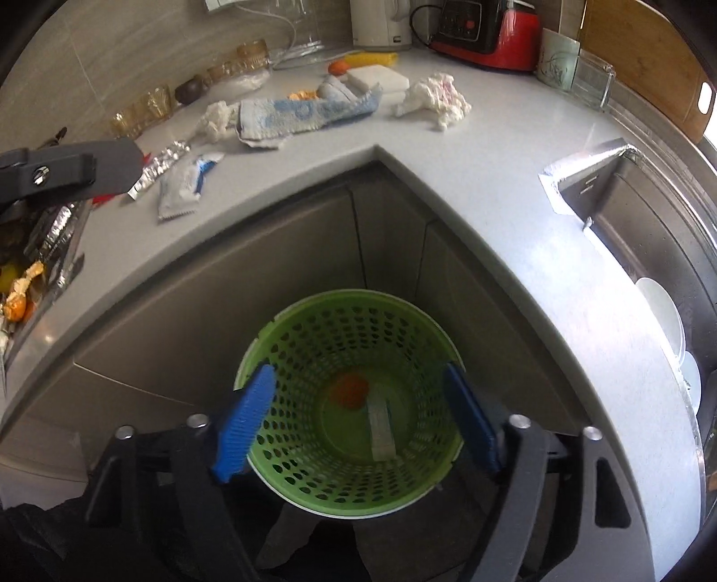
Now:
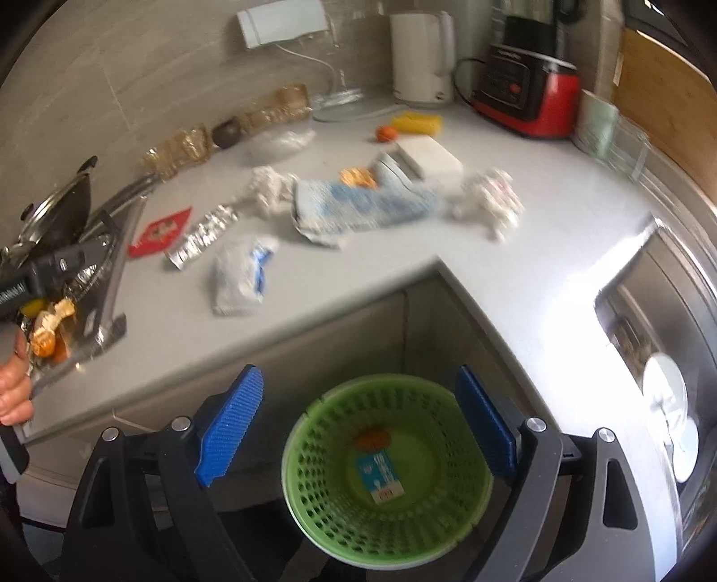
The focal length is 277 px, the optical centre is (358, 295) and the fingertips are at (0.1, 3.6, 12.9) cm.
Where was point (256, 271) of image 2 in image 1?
[197, 176]
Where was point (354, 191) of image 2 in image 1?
[296, 103]
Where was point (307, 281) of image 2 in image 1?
[244, 177]
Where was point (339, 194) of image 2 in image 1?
[282, 107]
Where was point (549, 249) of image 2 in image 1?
[502, 141]
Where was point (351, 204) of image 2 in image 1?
[293, 113]
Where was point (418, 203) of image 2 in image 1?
[358, 105]
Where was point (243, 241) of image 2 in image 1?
[189, 157]
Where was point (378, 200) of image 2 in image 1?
[319, 107]
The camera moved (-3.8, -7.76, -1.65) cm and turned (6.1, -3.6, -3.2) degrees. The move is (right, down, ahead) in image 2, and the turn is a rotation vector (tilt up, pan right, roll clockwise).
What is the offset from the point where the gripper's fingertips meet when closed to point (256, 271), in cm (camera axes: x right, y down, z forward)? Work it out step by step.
Same point in image 1: (197, 176)
Lens distortion: too large to triangulate
Depth ≈ 25.8 cm
Right of the camera ≈ -10.0 cm
Down from the camera ≈ -2.3 cm
From the fingertips = (right, down, depth) - fingertips = (-10.0, -2.3, 25.8) - (0.1, 3.6, 12.9) = (-10.1, -5.9, 12.9) cm
Between the fingers? no
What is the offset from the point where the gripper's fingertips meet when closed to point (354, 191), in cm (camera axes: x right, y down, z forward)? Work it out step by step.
Same point in image 1: (296, 103)
Lens distortion: too large to triangulate
Depth ≈ 29.6 cm
Right of the camera ≈ -0.4 cm
Down from the camera ≈ -11.7 cm
From the fingertips = (right, down, depth) - fingertips = (-0.4, -11.7, 29.6) - (0.1, 3.6, 12.9) = (-0.5, -15.3, 16.7) cm
Between the fingers? no
